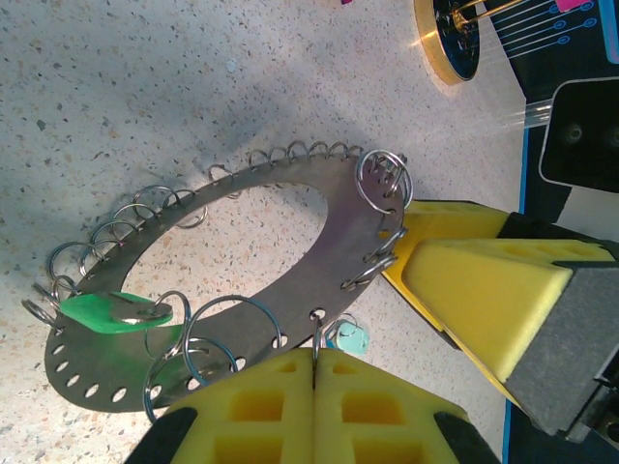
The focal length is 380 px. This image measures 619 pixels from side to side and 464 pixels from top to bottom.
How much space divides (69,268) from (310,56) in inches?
8.95

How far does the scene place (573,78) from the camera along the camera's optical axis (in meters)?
0.72

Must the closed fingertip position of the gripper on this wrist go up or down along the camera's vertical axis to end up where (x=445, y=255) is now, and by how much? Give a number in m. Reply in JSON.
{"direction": "up", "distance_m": 0.027}

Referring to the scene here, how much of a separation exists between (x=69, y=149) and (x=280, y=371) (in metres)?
0.15

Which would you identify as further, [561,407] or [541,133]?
[541,133]

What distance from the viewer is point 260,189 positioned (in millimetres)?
253

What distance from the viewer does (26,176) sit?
0.16 metres

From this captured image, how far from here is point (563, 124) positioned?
0.16 m

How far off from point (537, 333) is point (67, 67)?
0.697 ft

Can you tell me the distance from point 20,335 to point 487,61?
27.46 inches

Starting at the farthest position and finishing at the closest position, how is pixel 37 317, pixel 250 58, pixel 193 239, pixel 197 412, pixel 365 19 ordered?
pixel 365 19, pixel 250 58, pixel 193 239, pixel 37 317, pixel 197 412

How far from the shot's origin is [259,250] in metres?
0.25

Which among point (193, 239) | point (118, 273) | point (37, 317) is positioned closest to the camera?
point (37, 317)

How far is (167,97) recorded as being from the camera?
207mm

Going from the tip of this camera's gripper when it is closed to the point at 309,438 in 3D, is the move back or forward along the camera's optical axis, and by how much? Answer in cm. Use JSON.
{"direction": "back", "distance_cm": 3.5}

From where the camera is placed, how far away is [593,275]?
0.10m

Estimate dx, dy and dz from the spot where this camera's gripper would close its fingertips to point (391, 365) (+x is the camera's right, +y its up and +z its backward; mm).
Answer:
(78, -97, -273)

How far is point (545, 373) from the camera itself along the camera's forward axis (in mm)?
102

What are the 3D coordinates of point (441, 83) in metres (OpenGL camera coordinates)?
(0.167, 0.187, -0.473)

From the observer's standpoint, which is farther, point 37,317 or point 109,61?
point 109,61

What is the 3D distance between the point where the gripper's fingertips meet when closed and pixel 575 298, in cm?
7.0

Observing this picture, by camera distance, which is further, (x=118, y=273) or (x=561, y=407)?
(x=118, y=273)

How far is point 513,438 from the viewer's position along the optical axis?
2.146ft

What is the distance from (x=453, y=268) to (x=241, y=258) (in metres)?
0.16

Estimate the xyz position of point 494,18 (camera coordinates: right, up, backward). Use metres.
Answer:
(0.320, 0.367, -0.644)

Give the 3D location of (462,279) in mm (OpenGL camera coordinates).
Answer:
(43, -13, -104)
